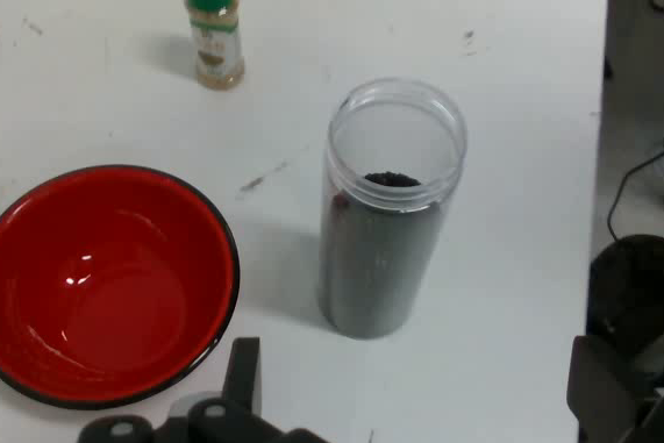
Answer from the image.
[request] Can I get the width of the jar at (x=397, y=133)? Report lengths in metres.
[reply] around 0.059 m
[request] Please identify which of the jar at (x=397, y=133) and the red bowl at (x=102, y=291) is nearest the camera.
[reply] the jar
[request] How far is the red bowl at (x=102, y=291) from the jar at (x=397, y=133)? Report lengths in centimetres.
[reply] around 23.5 cm
